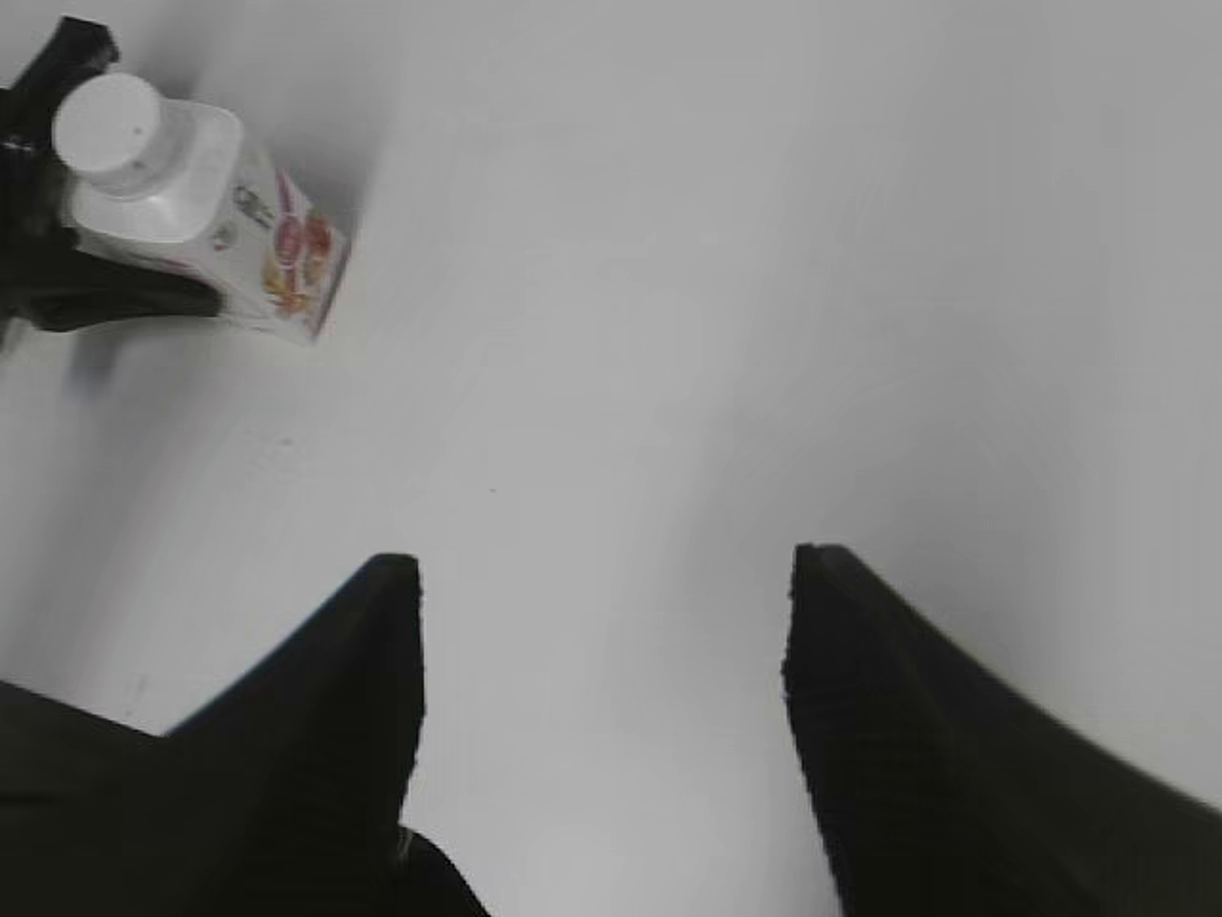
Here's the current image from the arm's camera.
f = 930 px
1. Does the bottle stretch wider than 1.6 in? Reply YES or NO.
YES
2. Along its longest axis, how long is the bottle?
~4.9 in
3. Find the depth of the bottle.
~12.9 in
